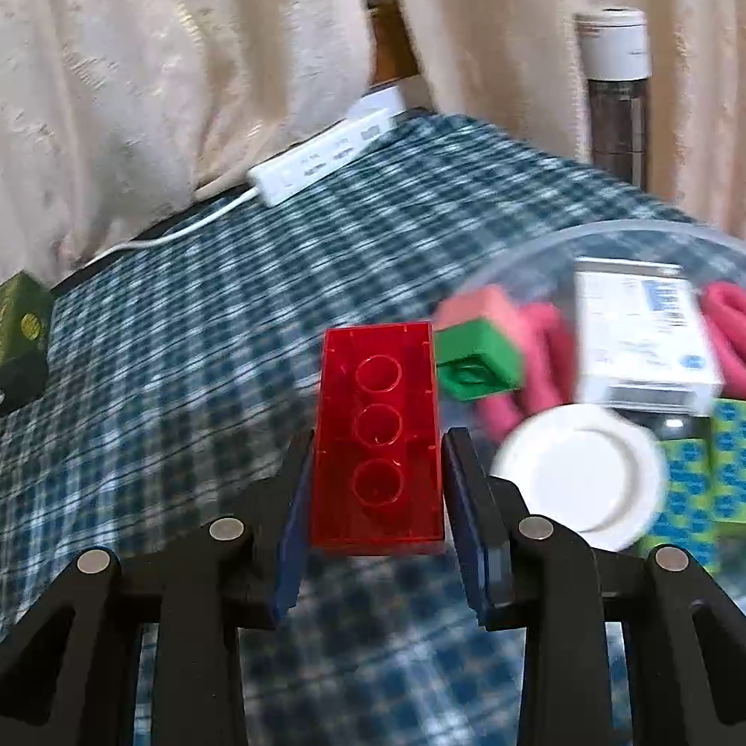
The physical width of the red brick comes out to 3 centimetres.
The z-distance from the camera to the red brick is 12 centimetres.
